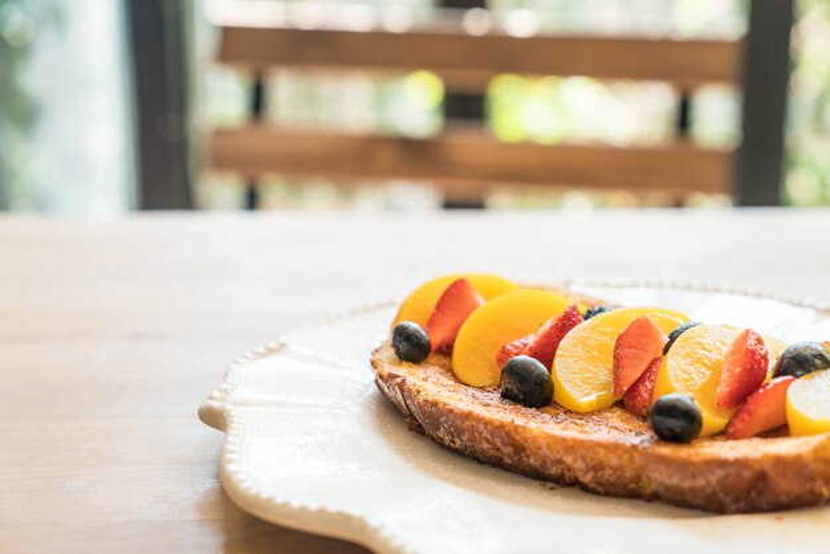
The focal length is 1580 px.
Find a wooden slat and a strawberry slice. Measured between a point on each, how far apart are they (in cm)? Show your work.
Wooden slat: pixel (471, 162), depth ≈ 133.0 cm
Strawberry slice: pixel (743, 369), depth ≈ 46.1 cm
Gap in the image plane ≈ 13.2 cm
Depth gap = 133.0 − 46.1 = 86.9 cm
Straight-line distance = √(gap in the image plane² + depth gap²) = √(13.2² + 86.9²) = 87.9 cm
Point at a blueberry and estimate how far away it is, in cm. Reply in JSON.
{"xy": [675, 418], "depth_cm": 44.3}
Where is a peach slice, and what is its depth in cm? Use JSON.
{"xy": [598, 357], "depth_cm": 49.1}
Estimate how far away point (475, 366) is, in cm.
51.2
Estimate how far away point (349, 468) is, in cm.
44.9
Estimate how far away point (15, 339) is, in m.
0.638
